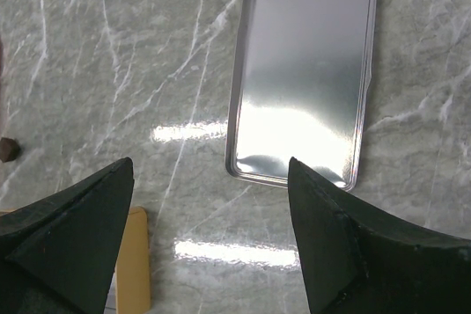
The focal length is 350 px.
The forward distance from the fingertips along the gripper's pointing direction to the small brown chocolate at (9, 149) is 0.191 m.
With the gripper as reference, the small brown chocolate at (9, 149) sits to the left.
